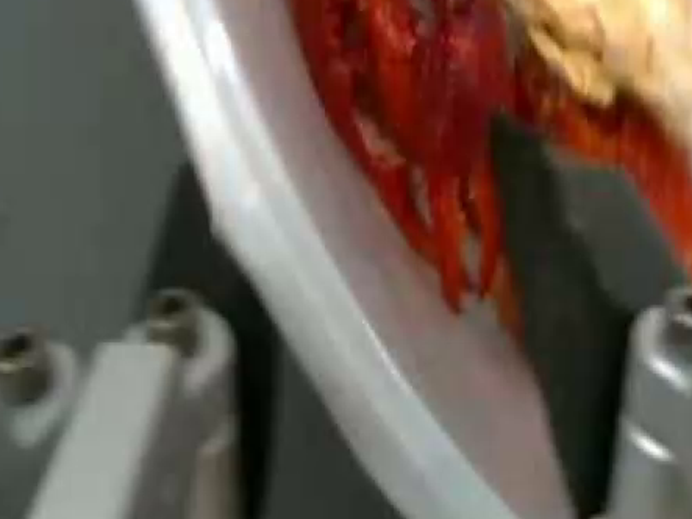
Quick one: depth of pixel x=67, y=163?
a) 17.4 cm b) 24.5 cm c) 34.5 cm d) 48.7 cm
a) 17.4 cm

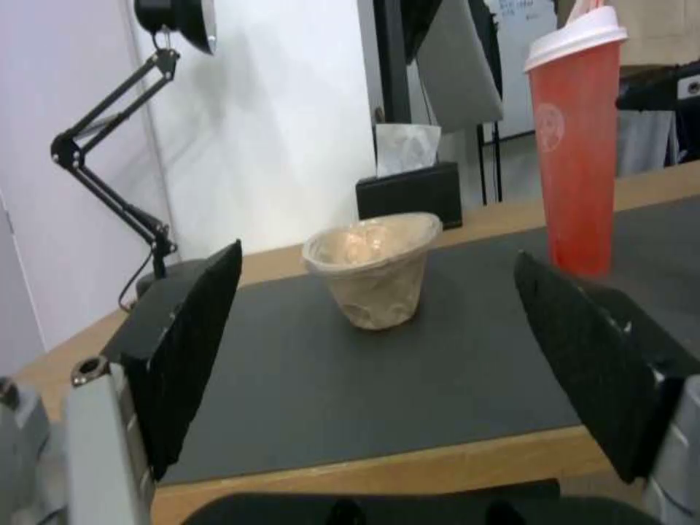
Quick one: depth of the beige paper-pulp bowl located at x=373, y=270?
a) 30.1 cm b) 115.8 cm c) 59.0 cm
a) 30.1 cm

